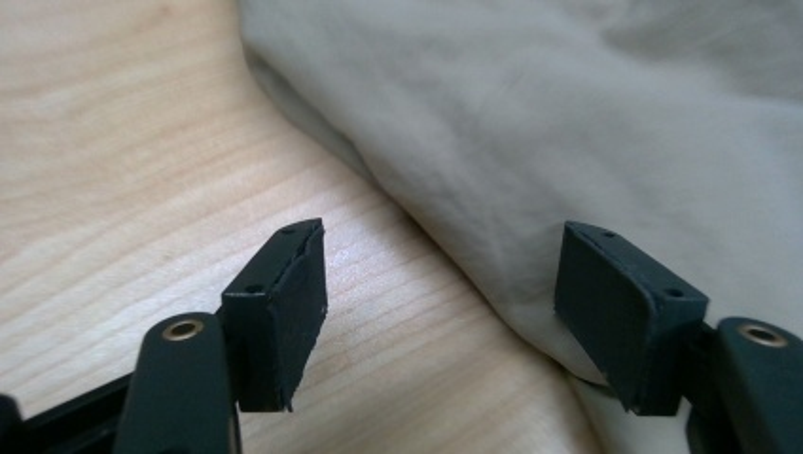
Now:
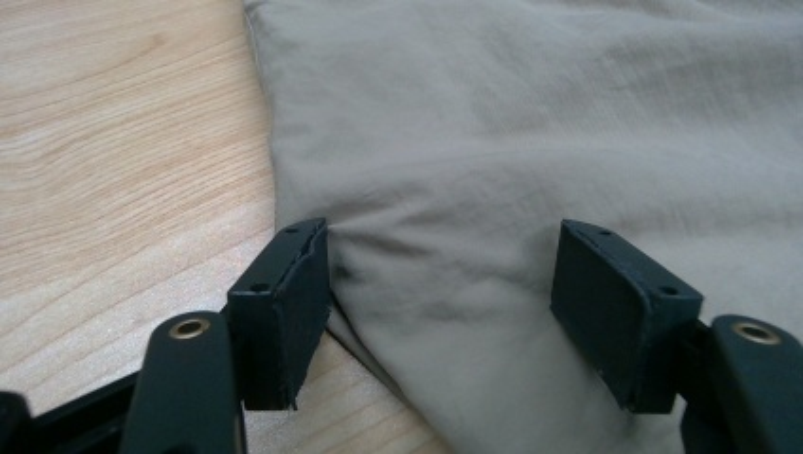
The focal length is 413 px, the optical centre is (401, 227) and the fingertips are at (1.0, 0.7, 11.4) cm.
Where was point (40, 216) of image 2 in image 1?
[70, 167]
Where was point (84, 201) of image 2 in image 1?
[110, 155]
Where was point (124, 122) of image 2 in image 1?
[139, 84]
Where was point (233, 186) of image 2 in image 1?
[244, 147]
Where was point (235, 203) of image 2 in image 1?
[246, 162]
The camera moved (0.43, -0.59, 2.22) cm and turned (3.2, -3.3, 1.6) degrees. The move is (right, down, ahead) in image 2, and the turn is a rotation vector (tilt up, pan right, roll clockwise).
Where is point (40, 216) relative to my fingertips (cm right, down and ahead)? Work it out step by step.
Match in image 1: (70, 167)
Lens distortion: small
Corrected for the turn = (70, 167) rotated by (-3.2, 3.3, -1.6) degrees = (108, 201)
Disparity in x = 108 - 40 = 68 px
Pixels from centre = 108 - 401 = -293 px
Depth = (focal length * move right - pixels from centre * move ahead) / disparity = (413 * 0.43 - (-293) * 2.22) / 68 = (177.59 - (-650.46)) / 68 = 828.05 / 68 = 12.2 cm
Right of the camera = (x - centre x) * depth / focal length = (40 - 401) * 12.2 / 413 = -10.7 cm
Down from the camera = (y - centre y) * depth / focal length = (216 - 227) * 12.2 / 413 = -0.3 cm
Offset = (right, down, depth) - fingertips = (-10.7, -0.3, 12.2) - (1.0, 0.7, 11.4) = (-11.7, -1.0, 0.8) cm
Would the fingertips close on that exact spot? no
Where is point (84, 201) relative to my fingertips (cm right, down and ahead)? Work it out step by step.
Match in image 1: (110, 155)
Lens distortion: small
Corrected for the turn = (110, 155) rotated by (-3.2, 3.3, -1.6) degrees = (145, 188)
Disparity in x = 145 - 84 = 61 px
Pixels from centre = 145 - 401 = -256 px
Depth = (focal length * move right - pixels from centre * move ahead) / disparity = (413 * 0.43 - (-256) * 2.22) / 61 = (177.59 - (-568.32)) / 61 = 745.91 / 61 = 12.2 cm
Right of the camera = (x - centre x) * depth / focal length = (84 - 401) * 12.2 / 413 = -9.4 cm
Down from the camera = (y - centre y) * depth / focal length = (201 - 227) * 12.2 / 413 = -0.8 cm
Offset = (right, down, depth) - fingertips = (-9.4, -0.8, 12.2) - (1.0, 0.7, 11.4) = (-10.4, -1.5, 0.8) cm
Would the fingertips close on that exact spot? no
